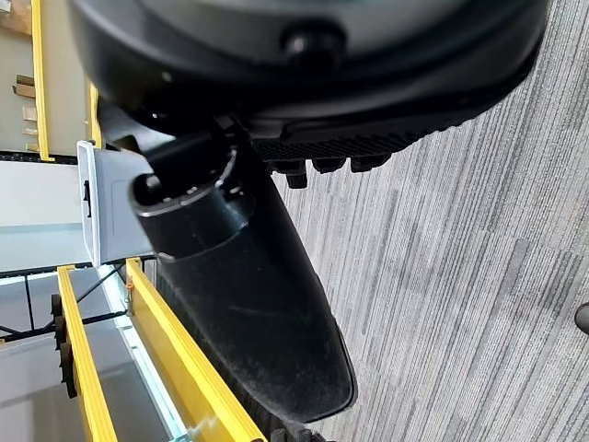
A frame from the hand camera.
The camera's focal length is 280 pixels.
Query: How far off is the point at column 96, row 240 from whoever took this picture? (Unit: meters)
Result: Maybe 1.18 m.
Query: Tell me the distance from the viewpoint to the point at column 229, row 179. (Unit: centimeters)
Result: I'd say 6 cm.
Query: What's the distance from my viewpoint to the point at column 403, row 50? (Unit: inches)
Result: The point at column 403, row 50 sits about 2 in away.
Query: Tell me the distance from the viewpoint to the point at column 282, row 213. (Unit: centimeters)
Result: That's 8 cm.
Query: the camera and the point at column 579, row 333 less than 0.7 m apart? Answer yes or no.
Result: Yes.
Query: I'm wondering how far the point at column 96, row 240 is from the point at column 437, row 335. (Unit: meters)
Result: My estimate is 1.30 m.
